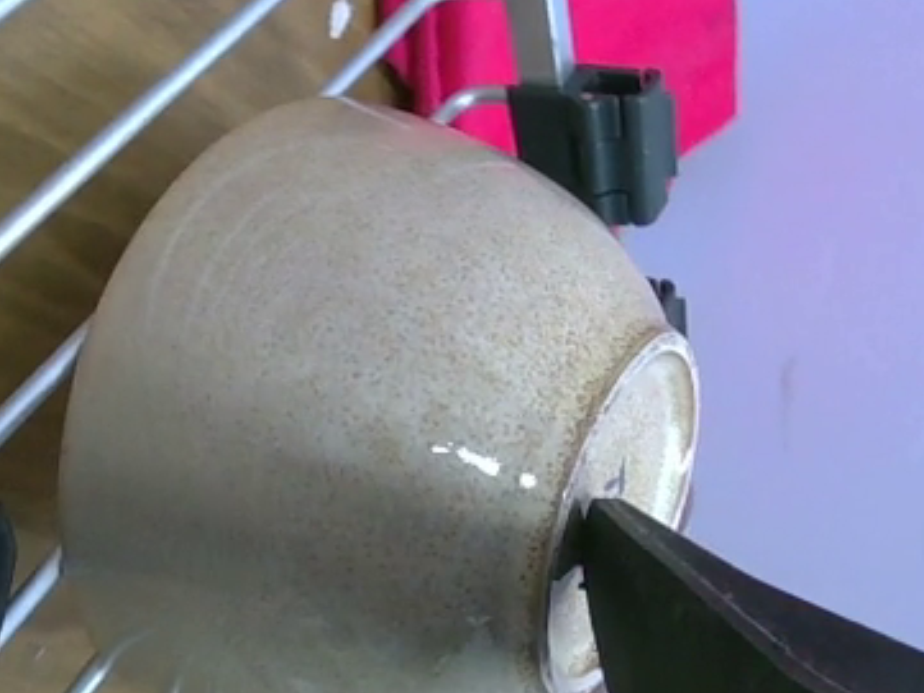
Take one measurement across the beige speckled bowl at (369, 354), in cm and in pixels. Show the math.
Real span: about 6.4 cm
Edges: (96, 315), (557, 533)
Apparent span = sqrt((557 - 96)^2 + (533 - 315)^2) = 510 px
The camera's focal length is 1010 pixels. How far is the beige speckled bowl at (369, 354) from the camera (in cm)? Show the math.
Depth = focal length * real span / apparent span = 1010 * 6.4 / 510 = 12.7 cm
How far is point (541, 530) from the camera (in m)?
0.122
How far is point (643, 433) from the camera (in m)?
0.146
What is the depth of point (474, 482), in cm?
12.1
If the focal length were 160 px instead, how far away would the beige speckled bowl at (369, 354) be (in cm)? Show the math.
Depth = focal length * real span / apparent span = 160 * 6.4 / 510 = 2.0 cm
